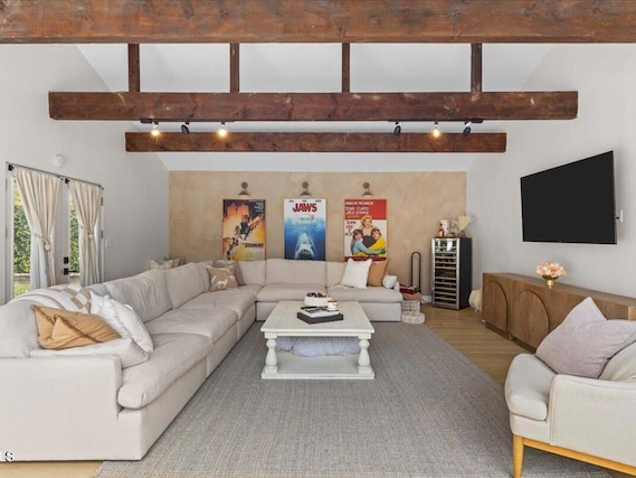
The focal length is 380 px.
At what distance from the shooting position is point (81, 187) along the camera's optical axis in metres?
4.59

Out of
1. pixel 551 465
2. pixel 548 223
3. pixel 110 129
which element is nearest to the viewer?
pixel 551 465

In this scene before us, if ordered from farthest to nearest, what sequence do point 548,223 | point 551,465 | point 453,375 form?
point 548,223 > point 453,375 > point 551,465

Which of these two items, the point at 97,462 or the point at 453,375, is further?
the point at 453,375

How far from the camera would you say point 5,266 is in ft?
11.5

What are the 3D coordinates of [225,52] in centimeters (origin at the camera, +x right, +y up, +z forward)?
(-105, 212, 428)

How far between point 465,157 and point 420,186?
913 mm

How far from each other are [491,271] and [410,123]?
8.92 ft

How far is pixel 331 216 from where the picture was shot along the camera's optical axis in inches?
274

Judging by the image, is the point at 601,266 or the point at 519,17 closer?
the point at 519,17

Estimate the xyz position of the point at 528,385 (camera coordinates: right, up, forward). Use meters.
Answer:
(1.18, -0.82, 2.09)

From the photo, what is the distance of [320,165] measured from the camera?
6883mm

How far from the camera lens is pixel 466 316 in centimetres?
577

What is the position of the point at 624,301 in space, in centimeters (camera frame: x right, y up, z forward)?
(251, -51, 304)

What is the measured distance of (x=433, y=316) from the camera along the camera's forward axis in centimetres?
580

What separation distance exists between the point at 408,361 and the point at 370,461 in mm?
1753

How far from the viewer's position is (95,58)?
448cm

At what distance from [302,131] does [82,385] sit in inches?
179

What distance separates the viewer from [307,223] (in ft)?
22.9

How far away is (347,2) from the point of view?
2298 mm

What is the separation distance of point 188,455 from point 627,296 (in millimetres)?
3775

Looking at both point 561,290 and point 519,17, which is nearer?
point 519,17

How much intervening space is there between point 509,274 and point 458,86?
8.27ft
